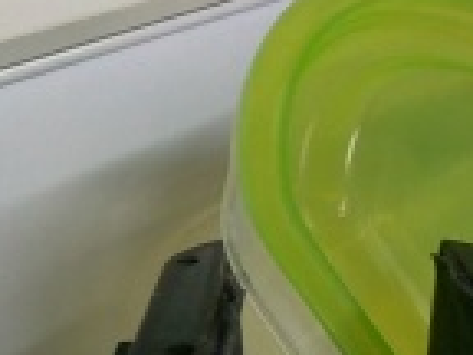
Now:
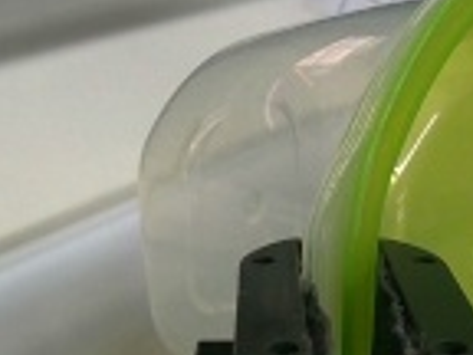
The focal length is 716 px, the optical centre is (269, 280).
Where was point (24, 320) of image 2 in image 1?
[87, 132]
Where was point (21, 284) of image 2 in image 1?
[80, 90]
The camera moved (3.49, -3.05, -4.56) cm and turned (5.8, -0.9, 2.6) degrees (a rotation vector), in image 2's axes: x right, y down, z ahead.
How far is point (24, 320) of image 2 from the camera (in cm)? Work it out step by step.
Match in image 1: (87, 132)
Lens distortion: small
Corrected for the turn = (87, 132) rotated by (-5.8, 0.9, -2.6) degrees = (97, 215)
Parallax in y = 215 − 320 = -105 px
Pixels from centre = 215 − 280 = -65 px
Depth = (focal length × move down − pixels from centre × move ahead) / parallax = (716 × (-3.05) − (-65) × (-4.56)) / (-105) = (-2183.8 − 296.4) / (-105) = -2480.2 / (-105) = 23.6 cm
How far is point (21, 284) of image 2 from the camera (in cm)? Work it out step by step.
Match in image 1: (80, 90)
Lens distortion: small
Corrected for the turn = (80, 90) rotated by (-5.8, 0.9, -2.6) degrees = (89, 175)
Parallax in y = 175 − 284 = -109 px
Pixels from centre = 175 − 280 = -105 px
Depth = (focal length × move down − pixels from centre × move ahead) / parallax = (716 × (-3.05) − (-105) × (-4.56)) / (-109) = (-2183.8 − 478.8) / (-109) = -2662.6 / (-109) = 24.4 cm
